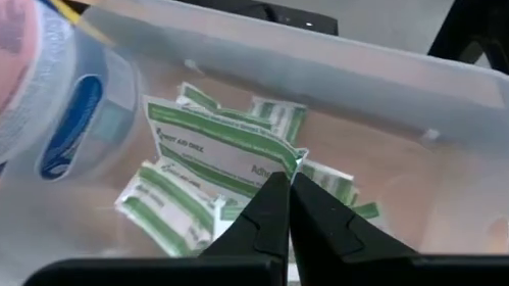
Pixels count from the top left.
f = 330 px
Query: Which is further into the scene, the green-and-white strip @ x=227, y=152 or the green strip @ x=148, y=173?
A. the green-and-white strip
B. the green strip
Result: B
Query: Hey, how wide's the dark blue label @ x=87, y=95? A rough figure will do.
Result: 12 millimeters
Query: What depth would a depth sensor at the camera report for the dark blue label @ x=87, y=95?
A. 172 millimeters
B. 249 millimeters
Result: A
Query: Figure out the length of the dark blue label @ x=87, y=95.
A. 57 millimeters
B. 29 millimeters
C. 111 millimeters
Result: A
